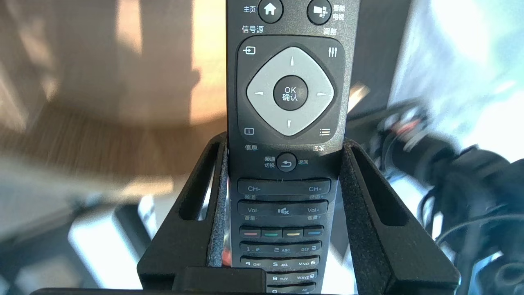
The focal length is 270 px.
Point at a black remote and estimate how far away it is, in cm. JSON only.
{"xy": [290, 35], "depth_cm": 9.6}
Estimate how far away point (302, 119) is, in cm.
10.5
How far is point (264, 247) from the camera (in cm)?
12.2
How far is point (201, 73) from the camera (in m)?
0.30
